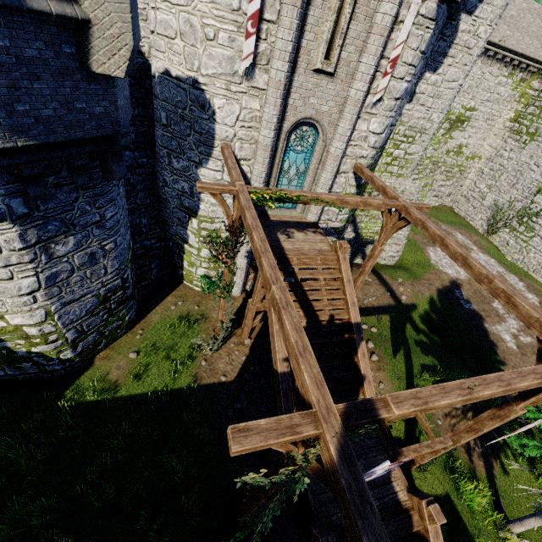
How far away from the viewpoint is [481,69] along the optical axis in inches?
866

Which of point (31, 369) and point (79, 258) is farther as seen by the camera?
point (31, 369)

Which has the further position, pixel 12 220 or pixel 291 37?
pixel 291 37

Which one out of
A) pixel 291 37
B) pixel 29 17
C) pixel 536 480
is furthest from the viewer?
pixel 536 480

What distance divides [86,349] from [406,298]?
16.9 metres

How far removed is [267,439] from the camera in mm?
2947

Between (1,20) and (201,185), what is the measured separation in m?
4.14

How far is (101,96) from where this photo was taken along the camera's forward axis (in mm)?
6180

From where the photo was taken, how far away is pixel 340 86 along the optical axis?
31.4 feet

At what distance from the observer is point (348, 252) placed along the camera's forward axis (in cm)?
1853

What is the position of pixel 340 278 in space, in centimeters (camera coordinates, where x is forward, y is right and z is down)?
(1054, 268, 28)

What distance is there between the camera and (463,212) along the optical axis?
97.3 feet

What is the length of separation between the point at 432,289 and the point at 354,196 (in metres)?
13.4

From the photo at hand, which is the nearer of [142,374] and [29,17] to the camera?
[29,17]

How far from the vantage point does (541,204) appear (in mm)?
23344

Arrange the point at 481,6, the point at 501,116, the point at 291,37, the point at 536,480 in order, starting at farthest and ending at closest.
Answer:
the point at 501,116
the point at 481,6
the point at 536,480
the point at 291,37

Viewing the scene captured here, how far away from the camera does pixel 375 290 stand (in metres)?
16.6

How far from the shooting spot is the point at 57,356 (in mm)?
9508

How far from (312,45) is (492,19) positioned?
10.6 metres

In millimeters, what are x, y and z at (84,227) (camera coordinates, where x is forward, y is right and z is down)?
(7891, -5437, -1270)

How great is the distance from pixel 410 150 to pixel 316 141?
8.37 m

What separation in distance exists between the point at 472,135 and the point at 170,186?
2925 cm

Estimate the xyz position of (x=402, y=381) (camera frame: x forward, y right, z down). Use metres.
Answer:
(11.53, 5.60, 4.70)
